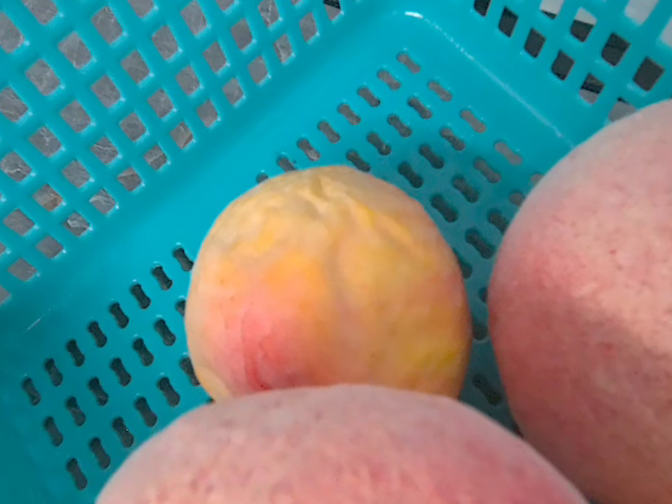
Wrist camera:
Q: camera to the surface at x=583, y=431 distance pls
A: 116 millimeters.
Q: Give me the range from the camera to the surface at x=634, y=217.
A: 110 millimeters.
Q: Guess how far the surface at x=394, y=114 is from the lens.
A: 206 millimeters.
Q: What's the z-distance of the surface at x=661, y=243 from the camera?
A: 106 millimeters.
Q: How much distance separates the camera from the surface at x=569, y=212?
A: 119 millimeters.
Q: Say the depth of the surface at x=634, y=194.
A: 112 millimeters.
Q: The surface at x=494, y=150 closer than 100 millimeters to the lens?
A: No.
